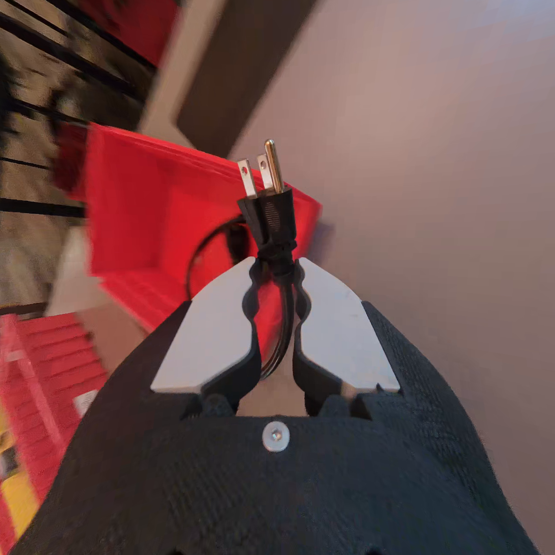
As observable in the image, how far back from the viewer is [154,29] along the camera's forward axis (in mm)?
1159

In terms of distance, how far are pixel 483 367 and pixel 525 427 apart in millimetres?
57

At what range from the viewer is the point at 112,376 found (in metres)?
0.066

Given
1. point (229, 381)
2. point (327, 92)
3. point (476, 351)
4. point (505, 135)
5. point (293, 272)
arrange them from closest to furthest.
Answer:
point (229, 381), point (293, 272), point (505, 135), point (476, 351), point (327, 92)

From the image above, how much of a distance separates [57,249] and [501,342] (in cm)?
331.9

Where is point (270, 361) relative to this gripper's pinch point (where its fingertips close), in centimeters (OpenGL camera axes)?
(-0.4, -6.1, -0.1)

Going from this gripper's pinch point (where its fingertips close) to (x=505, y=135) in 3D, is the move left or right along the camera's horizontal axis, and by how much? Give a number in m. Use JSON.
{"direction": "right", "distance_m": 0.185}

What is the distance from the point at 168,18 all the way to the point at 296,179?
1.586 metres

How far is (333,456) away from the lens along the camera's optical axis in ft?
0.154

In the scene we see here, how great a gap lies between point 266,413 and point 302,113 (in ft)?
1.320

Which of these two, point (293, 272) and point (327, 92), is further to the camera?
point (327, 92)

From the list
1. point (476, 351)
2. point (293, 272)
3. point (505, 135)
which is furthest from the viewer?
point (476, 351)

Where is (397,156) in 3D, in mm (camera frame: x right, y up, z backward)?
(117, 118, -227)

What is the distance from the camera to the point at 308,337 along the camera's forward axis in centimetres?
7.8

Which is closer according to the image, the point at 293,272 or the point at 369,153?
the point at 293,272

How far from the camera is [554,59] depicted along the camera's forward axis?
0.171m

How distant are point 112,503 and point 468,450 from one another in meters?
0.072

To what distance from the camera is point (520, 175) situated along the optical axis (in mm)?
187

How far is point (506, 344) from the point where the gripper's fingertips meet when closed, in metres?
0.221

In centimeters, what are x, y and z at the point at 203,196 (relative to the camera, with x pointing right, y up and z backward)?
(-11.3, 12.4, -35.5)

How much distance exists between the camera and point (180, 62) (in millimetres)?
345

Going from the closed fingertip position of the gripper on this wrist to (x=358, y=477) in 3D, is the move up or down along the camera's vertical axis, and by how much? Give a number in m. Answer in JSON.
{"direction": "down", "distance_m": 0.047}

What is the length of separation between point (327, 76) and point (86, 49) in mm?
2485

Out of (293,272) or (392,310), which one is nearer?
(293,272)

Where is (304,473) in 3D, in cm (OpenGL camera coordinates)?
(0.5, -3.8, -4.5)

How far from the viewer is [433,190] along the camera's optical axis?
0.217 meters

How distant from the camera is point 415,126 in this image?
0.217 m
